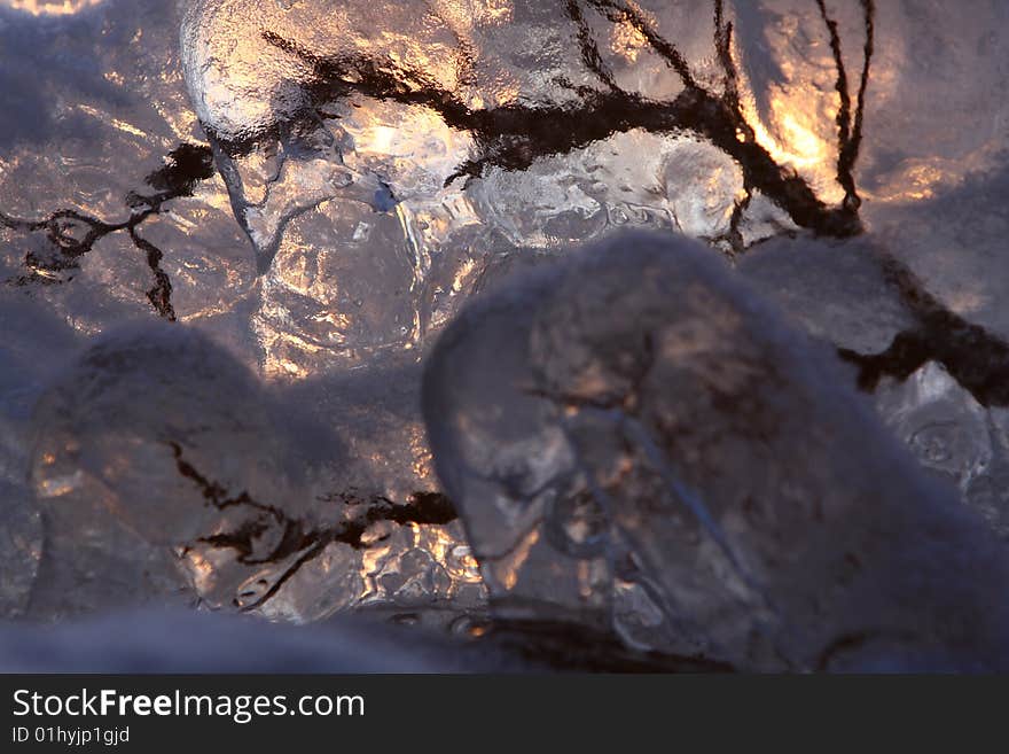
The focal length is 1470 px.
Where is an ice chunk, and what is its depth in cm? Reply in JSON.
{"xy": [148, 465], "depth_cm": 32.5}
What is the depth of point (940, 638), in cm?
29.4
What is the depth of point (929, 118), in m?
0.358
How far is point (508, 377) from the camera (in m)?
0.307
